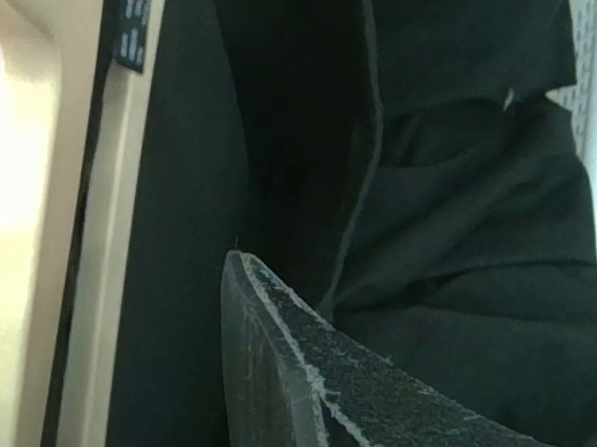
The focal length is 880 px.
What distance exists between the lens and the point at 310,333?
4.27 inches

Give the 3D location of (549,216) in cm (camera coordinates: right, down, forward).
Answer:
(10.5, -0.4, 40.8)

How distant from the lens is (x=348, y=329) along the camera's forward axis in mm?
414

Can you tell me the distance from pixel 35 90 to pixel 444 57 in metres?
0.303

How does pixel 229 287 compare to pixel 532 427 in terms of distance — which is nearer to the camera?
pixel 229 287

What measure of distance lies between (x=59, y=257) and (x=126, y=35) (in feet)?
0.118

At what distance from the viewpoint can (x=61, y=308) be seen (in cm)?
11.3

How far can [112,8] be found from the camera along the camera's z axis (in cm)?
11.8

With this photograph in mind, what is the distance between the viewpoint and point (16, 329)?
96 millimetres

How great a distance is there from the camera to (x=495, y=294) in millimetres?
402

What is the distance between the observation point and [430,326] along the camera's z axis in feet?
1.326

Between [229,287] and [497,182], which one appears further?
[497,182]

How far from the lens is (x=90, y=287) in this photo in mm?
118

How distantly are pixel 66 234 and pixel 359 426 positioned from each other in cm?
4.4

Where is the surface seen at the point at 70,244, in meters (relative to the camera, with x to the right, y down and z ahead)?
(-0.030, 0.003, 0.114)

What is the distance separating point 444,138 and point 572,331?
9.5 centimetres

